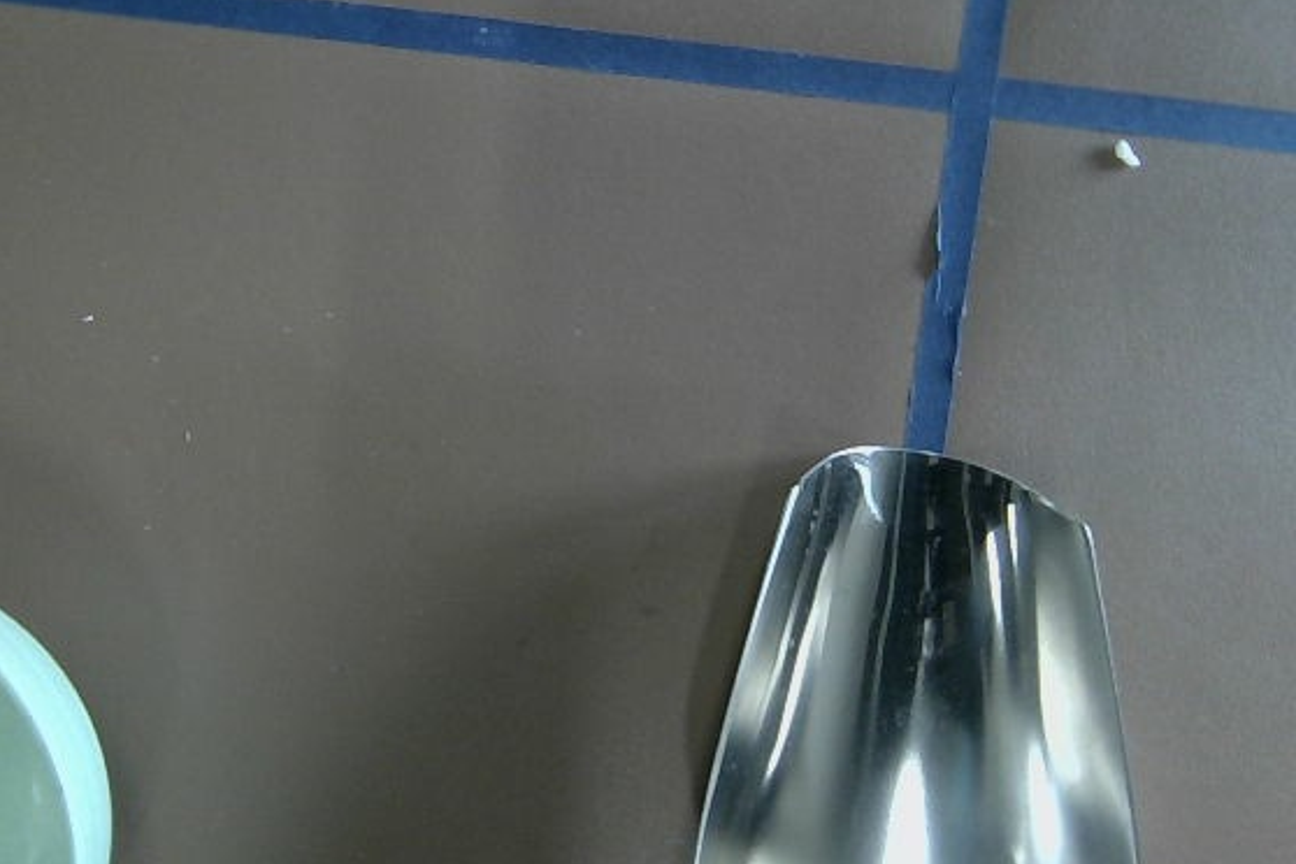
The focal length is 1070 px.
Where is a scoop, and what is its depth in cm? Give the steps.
Location: (916, 832)
Edge pixels: (725, 721), (1118, 721)
Size in the image = 1118 - 725 = 393 px
Actual size ≈ 9.6 cm
Distance from the camera = focal length × actual size / size in the image = 1070 × 9.6 / 393 = 26.1 cm
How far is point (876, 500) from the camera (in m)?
0.257
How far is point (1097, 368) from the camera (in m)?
0.265
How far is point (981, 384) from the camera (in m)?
0.266
